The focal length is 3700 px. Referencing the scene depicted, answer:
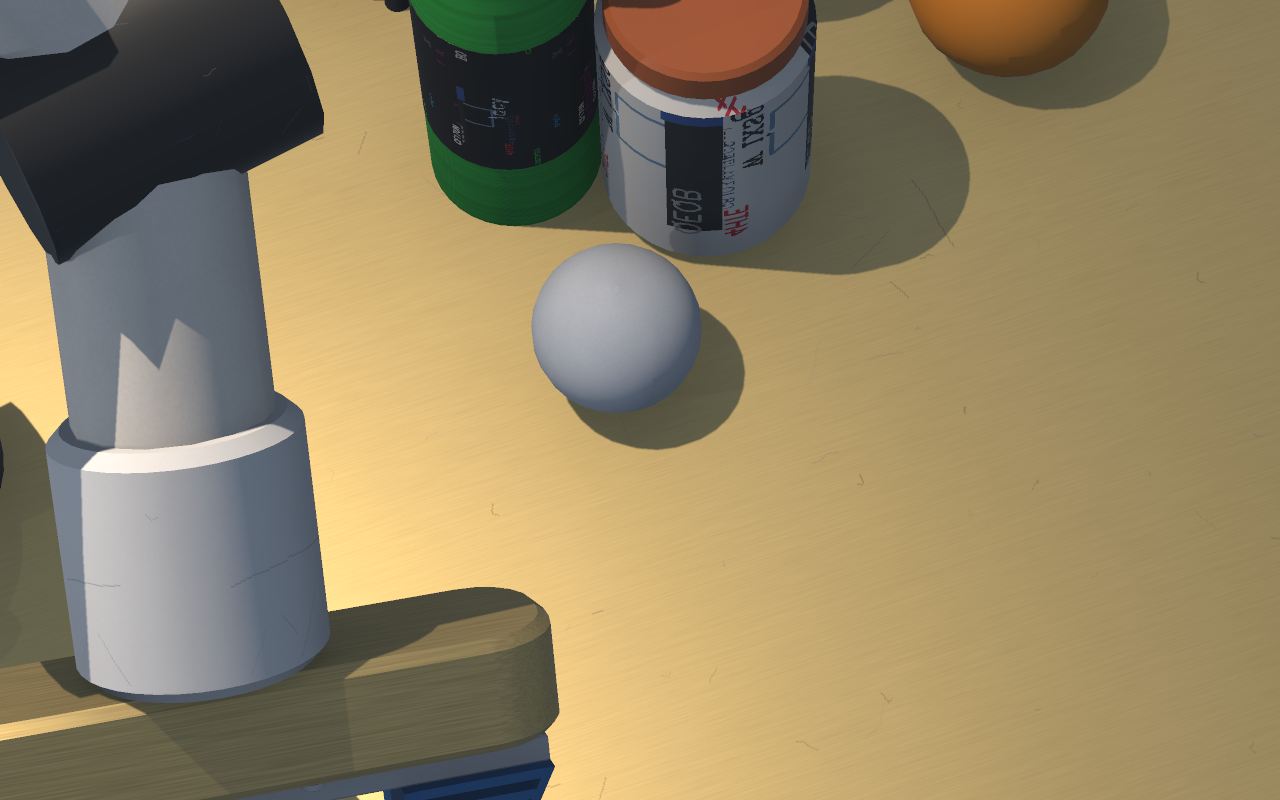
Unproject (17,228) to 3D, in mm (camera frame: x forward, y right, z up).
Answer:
(1287, -216, 60)

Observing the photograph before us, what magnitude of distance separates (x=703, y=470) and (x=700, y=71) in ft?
0.480

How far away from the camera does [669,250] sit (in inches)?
50.06

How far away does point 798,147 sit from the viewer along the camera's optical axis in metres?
1.237

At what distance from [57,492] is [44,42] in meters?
0.095

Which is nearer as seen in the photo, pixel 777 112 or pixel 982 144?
pixel 777 112

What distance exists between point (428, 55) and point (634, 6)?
0.236 feet

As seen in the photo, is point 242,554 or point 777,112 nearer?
point 242,554

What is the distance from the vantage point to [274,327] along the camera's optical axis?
1.268 metres

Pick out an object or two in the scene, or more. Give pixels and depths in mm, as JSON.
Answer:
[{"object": "ball", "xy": [616, 328], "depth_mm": 1205}]

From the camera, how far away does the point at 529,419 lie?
4.106 ft

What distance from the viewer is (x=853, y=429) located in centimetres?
124.8

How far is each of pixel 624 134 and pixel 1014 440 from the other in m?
0.167

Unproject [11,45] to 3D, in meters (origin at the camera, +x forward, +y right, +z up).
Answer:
(0.692, -0.117, 0.066)

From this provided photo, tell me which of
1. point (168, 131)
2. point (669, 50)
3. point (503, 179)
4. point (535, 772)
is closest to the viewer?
point (168, 131)

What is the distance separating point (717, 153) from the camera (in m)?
1.207

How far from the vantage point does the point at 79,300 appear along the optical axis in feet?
2.358

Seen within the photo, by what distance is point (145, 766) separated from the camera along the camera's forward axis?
741mm
